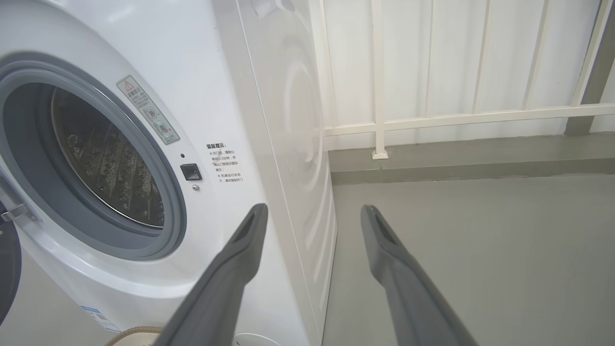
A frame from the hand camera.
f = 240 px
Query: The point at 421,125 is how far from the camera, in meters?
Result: about 1.022 m
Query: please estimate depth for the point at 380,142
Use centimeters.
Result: about 109.2 cm
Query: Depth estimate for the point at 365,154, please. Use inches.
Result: about 45.7 in
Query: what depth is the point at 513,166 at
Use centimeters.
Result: about 88.2 cm
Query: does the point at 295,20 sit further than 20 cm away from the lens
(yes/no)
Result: yes
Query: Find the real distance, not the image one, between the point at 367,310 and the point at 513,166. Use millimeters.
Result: about 799 mm
